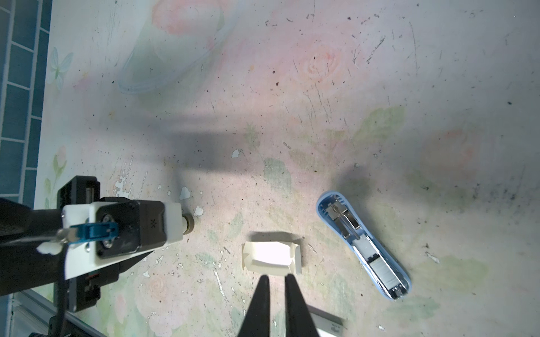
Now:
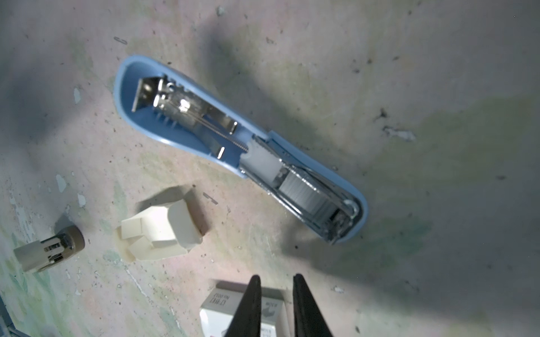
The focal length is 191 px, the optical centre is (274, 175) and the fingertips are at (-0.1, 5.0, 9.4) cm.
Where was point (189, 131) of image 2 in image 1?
[332, 219]
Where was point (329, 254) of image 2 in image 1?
[381, 305]
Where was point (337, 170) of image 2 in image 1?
[398, 262]
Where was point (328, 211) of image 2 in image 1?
[393, 284]
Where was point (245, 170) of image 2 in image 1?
[355, 248]
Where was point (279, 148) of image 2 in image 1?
[374, 243]
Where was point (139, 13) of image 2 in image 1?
[306, 141]
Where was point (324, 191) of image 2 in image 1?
[395, 273]
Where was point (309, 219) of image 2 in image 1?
[381, 284]
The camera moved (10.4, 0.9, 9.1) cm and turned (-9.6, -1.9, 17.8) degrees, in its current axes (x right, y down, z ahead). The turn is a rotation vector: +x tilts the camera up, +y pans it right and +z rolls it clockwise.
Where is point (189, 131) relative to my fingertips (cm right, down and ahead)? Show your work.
Same point in image 1: (332, 219)
Lens distortion: small
With the camera's turn undone = (332, 219) rotated by (9.6, 1.9, -17.8) degrees = (344, 167)
Parallax in x = 344 - 189 = 155 px
Pixels from centre = 344 - 274 = 70 px
Depth = (focal length × move right - pixels from centre × move ahead) / parallax = (191 × 10.4 - 70 × 9.1) / 155 = (1986.4 - 637) / 155 = 1349.4 / 155 = 8.7 cm
Right of the camera = (x - centre x) × depth / focal length = (189 - 274) × 8.7 / 191 = -3.9 cm
Down from the camera = (y - centre y) × depth / focal length = (131 - 175) × 8.7 / 191 = -2.0 cm
Offset = (right, down, depth) - fingertips = (-3.9, -2.0, 8.7) - (-0.1, 5.0, 9.4) = (-3.8, -7.0, -0.7) cm
Between the fingers? no
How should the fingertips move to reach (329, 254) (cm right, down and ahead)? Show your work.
Same point in image 1: (381, 305)
Lens distortion: small
With the camera's turn undone = (381, 305) rotated by (9.6, 1.9, -17.8) degrees = (409, 229)
Parallax in x = 409 - 329 = 80 px
Pixels from centre = 409 - 274 = 135 px
Depth = (focal length × move right - pixels from centre × move ahead) / parallax = (191 × 10.4 - 135 × 9.1) / 80 = (1986.4 - 1228.5) / 80 = 757.9 / 80 = 9.5 cm
Right of the camera ≈ 2.7 cm
Down from the camera ≈ 3.6 cm
Offset = (right, down, depth) - fingertips = (2.7, 3.6, 9.5) - (-0.1, 5.0, 9.4) = (2.8, -1.4, 0.1) cm
Between the fingers? maybe
